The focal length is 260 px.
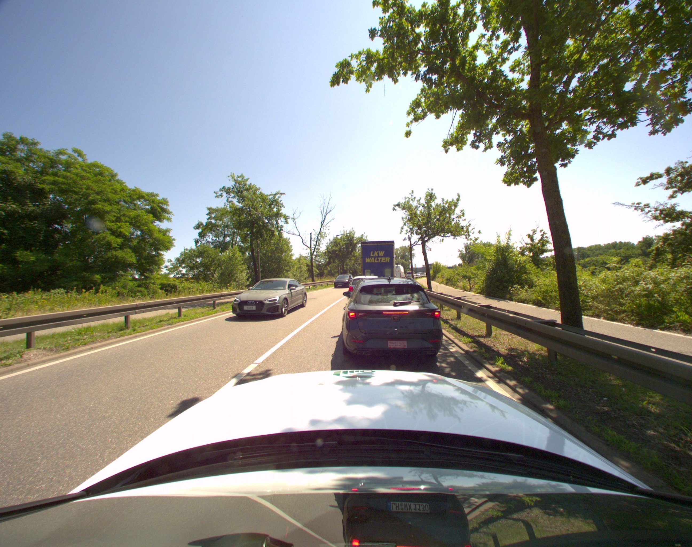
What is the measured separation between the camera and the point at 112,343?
5.76m

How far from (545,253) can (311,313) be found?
16.5 metres

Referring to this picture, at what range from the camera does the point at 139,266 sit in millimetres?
20026

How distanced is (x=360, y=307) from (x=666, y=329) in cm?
666

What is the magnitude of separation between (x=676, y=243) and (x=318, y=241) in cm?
2475

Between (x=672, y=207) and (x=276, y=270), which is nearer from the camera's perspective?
(x=672, y=207)

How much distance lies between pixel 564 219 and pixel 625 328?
11.8 feet

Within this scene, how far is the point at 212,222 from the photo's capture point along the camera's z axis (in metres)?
41.6

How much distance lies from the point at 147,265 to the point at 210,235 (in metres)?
23.5

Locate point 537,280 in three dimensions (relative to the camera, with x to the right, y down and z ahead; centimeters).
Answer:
(823, 37, 1145)

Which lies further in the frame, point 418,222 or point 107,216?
point 107,216

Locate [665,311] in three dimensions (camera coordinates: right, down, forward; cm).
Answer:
(705, 87, 579)

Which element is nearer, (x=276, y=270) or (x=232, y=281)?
(x=232, y=281)

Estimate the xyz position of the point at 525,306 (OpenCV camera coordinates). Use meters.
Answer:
(6.38, 1.26, 9.45)

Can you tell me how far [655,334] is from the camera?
5194 mm

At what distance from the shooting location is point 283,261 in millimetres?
29718

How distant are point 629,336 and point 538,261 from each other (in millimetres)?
14143

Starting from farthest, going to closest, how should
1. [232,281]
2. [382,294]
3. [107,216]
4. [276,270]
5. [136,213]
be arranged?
[276,270]
[232,281]
[136,213]
[107,216]
[382,294]

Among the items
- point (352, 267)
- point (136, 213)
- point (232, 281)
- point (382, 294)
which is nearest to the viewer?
point (382, 294)

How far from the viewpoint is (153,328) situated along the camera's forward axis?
720 cm

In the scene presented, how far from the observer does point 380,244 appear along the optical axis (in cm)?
1996

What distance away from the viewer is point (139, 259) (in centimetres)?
2038

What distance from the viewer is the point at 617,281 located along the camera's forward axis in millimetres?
7089
